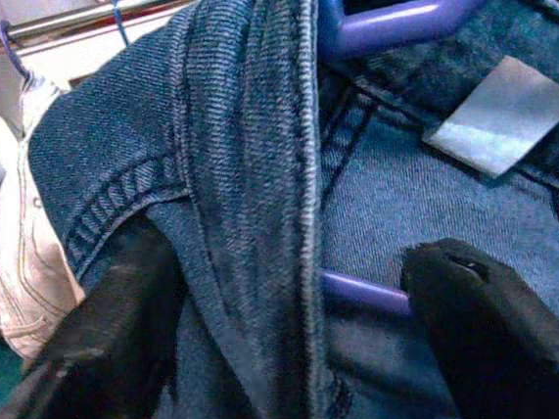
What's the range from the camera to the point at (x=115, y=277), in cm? 7.2 cm.
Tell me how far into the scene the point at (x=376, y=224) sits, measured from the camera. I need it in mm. 113 mm.
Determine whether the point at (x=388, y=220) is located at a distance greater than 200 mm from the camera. No.
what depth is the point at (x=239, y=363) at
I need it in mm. 87 mm.
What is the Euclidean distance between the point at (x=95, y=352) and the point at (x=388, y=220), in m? 0.083 m.
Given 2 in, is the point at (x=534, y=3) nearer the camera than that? No.
